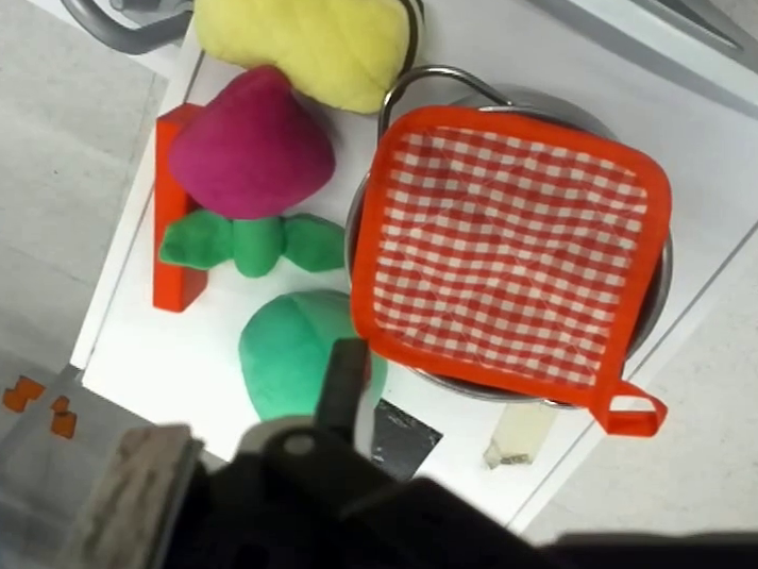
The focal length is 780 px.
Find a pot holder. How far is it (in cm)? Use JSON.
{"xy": [516, 210], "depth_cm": 28.0}
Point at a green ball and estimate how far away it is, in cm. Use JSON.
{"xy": [299, 323], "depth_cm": 33.5}
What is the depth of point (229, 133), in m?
0.287
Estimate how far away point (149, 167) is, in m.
0.358
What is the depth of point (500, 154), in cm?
27.2
